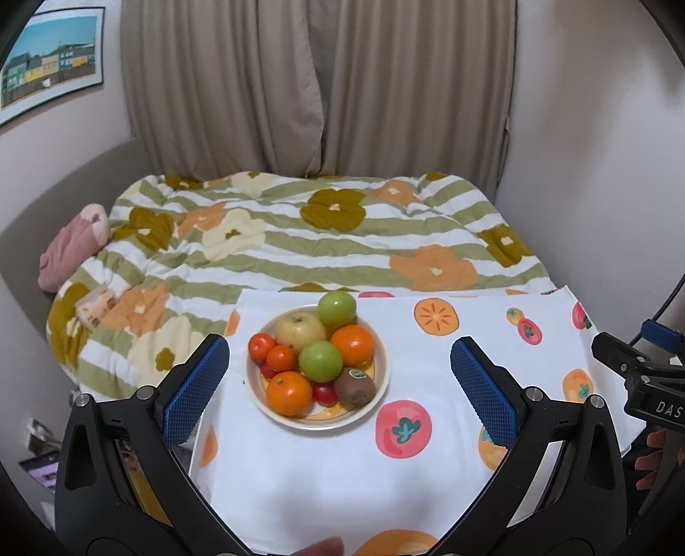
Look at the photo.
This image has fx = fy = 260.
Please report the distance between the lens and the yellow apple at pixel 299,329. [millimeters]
~336 mm
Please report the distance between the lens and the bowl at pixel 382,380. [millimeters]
~314 mm
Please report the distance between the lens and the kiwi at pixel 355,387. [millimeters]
~286 mm
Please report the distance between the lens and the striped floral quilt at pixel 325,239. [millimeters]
~918 mm
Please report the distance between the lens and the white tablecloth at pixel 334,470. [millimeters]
~244 mm
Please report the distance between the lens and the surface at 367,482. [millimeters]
~231 mm
